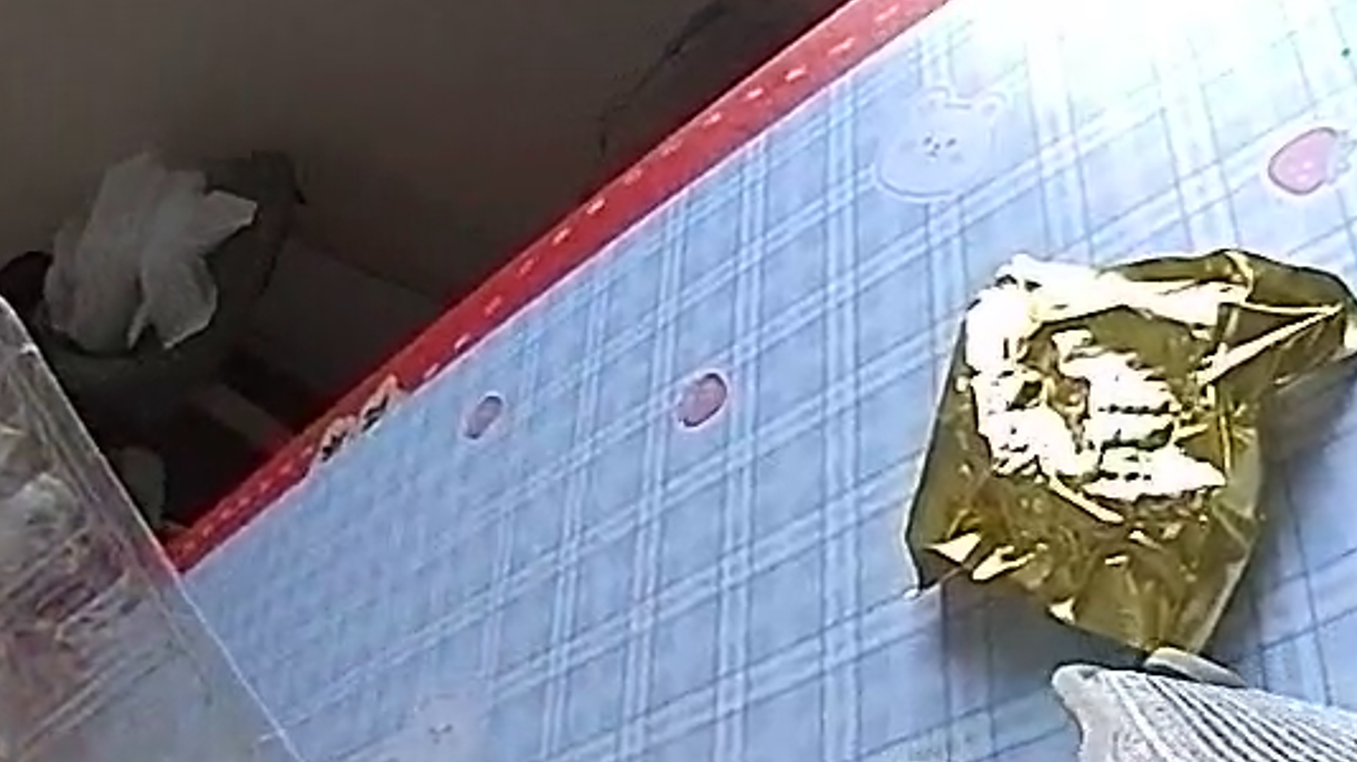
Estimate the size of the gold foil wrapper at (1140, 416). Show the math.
Physical span: about 10.9 cm
Edge pixels: (1075, 622), (1191, 257)
Span in pixels = sqrt((1191 - 1075)^2 + (622 - 257)^2) = 383 px
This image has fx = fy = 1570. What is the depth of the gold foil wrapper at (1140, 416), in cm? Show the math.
Distance = focal length * physical span / span in pixels = 1570 * 10.9 / 383 = 44.7 cm
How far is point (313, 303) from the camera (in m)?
1.572
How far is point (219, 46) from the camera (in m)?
1.467
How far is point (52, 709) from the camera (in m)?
0.274
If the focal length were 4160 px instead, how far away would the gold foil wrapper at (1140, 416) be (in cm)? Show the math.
Distance = focal length * physical span / span in pixels = 4160 * 10.9 / 383 = 118.4 cm
